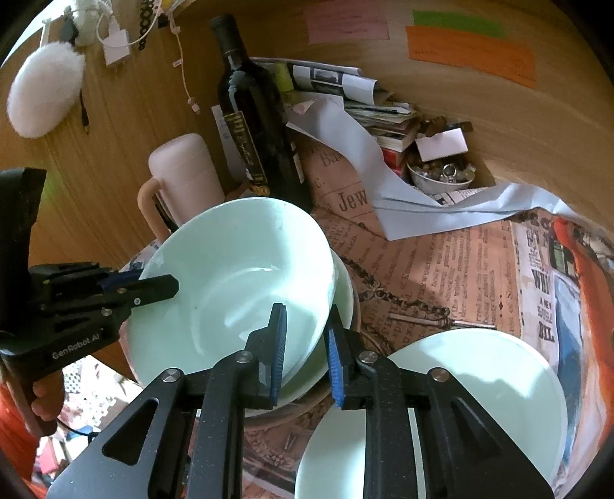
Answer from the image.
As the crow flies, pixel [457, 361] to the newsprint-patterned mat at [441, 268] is 11 centimeters.
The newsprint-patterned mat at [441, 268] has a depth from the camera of 21 centimeters.
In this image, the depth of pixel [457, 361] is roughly 12 centimeters.
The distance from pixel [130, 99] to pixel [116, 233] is 19 centimeters.
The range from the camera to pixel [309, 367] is 10 centimeters.
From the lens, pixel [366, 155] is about 27 centimeters away.
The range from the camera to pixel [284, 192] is 29 centimeters.
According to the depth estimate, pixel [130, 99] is 20 centimeters from the camera.
